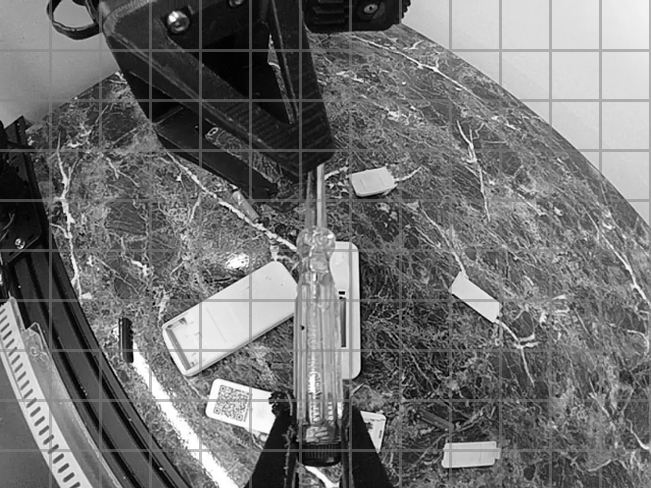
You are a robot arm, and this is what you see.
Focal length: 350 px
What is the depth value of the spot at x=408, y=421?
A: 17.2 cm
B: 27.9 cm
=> B
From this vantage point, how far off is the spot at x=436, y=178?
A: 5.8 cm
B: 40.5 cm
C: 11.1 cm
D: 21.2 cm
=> B
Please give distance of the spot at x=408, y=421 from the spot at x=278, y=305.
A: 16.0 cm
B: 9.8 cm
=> A
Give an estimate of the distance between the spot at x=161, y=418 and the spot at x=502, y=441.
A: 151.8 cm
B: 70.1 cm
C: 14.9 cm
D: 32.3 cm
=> D
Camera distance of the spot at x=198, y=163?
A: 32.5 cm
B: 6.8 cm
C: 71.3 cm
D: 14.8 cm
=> D
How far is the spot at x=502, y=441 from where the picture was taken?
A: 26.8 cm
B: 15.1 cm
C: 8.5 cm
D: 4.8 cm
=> A
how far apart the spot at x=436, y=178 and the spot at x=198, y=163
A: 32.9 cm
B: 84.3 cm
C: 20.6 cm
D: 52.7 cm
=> A
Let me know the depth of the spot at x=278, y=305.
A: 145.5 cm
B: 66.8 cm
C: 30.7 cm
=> C
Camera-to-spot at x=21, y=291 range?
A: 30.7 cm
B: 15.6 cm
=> A
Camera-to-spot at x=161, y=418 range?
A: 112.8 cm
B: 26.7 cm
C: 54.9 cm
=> B
